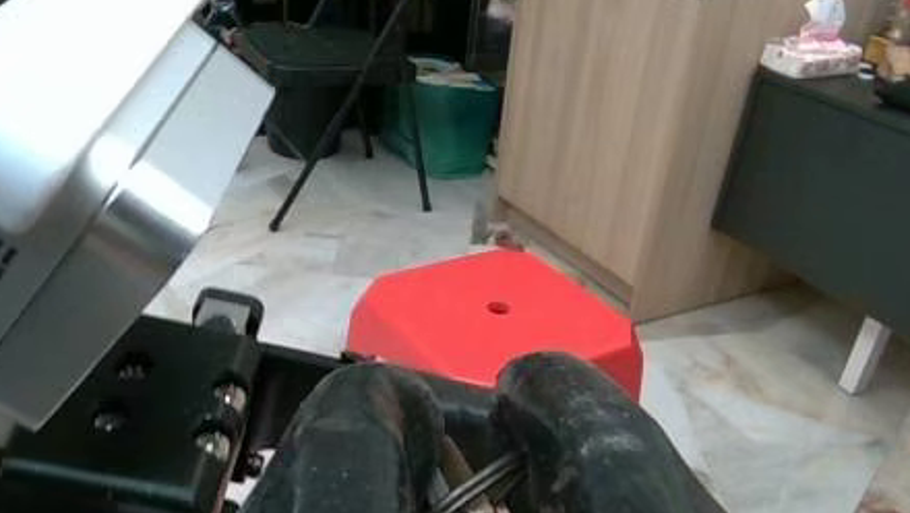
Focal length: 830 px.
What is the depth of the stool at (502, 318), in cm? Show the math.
Real span ≈ 31.0 cm
Endpoints: (355, 307), (632, 329)
Span in the image = √((632 - 355)² + (329 - 307)²) = 278 px
Depth = focal length · real span / span in the image = 830 · 31.0 / 278 = 92.6 cm
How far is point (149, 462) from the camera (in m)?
0.119
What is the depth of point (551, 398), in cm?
8.4
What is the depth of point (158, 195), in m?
0.083
